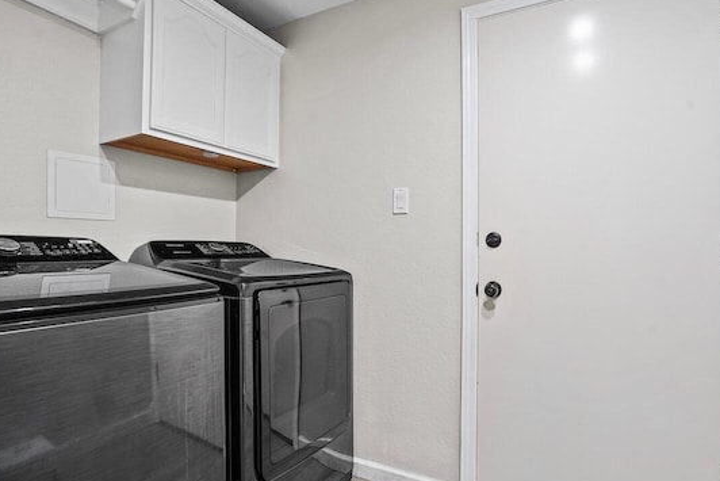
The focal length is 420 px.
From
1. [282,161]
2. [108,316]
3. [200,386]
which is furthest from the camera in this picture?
[282,161]

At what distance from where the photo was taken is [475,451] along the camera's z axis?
1.79 meters

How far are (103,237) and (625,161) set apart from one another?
216cm

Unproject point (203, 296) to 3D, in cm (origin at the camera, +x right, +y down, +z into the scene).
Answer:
(-51, 18, 139)

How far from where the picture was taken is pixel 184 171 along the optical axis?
2.28m

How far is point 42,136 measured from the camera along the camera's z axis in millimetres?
1726

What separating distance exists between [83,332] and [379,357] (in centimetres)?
131

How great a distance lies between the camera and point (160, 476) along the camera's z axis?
3.90 feet

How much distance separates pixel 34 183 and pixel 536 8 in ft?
6.90

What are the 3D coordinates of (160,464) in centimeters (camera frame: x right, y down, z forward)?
(-56, 63, 119)

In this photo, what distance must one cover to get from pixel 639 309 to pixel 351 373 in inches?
50.5

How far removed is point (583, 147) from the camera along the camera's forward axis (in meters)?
1.63

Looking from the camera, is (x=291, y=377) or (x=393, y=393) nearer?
(x=291, y=377)

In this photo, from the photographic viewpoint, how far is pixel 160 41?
1770mm

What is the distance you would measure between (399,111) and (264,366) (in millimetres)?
1297

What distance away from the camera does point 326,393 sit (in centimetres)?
189

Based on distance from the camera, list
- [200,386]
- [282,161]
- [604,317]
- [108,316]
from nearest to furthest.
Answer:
[108,316], [200,386], [604,317], [282,161]

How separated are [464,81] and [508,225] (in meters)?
0.65

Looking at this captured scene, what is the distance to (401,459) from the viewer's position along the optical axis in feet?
6.43

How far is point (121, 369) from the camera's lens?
1119 millimetres

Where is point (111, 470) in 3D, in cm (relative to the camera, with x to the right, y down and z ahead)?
(-64, 59, 108)

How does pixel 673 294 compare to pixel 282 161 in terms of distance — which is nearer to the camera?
pixel 673 294

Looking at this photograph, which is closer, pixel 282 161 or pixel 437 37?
pixel 437 37
